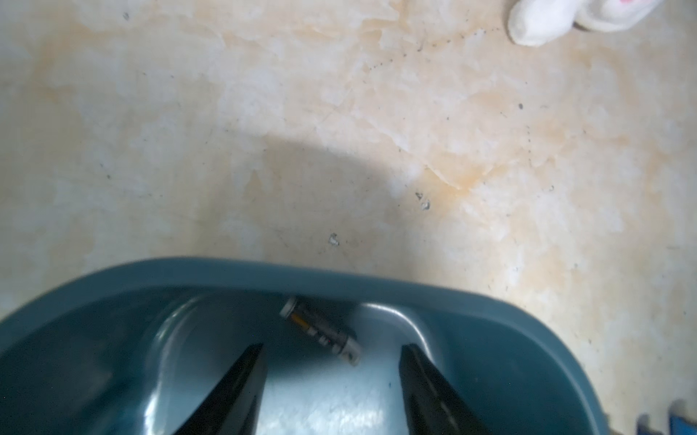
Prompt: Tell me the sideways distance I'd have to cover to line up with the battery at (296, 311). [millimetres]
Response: left by 20

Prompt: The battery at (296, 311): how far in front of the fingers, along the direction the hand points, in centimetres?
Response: 2.0

